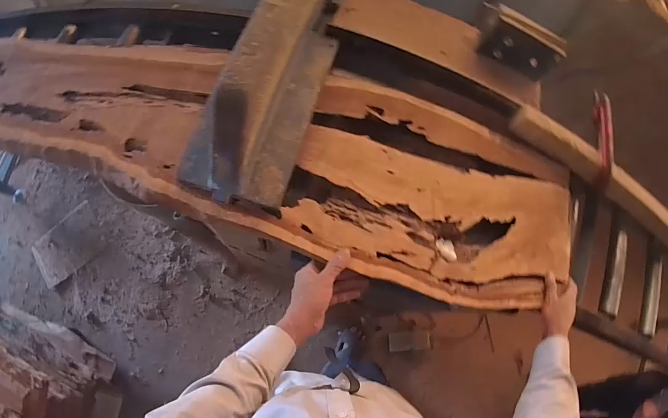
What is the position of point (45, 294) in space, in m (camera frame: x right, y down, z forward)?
(-1.346, 0.328, 1.358)

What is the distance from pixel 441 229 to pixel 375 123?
228mm

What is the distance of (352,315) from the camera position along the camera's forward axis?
1500mm

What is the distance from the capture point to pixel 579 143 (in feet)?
2.314

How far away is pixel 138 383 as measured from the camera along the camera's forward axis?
131.8 cm

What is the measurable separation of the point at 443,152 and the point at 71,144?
27.88 inches

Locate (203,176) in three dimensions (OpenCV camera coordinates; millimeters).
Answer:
(-206, -58, 580)

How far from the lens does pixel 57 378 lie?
2.935ft

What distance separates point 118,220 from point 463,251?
140.2cm

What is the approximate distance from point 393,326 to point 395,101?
1059 millimetres

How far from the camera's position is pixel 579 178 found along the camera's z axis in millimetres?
773

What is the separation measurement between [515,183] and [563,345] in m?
0.335

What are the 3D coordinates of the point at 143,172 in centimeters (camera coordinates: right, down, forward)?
(-32.6, -7.6, 59.8)

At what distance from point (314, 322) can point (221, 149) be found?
0.292m

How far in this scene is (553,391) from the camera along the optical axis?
0.443 metres

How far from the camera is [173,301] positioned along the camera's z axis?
1428 mm

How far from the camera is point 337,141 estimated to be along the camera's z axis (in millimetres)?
670

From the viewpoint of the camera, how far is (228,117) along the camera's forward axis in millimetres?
485
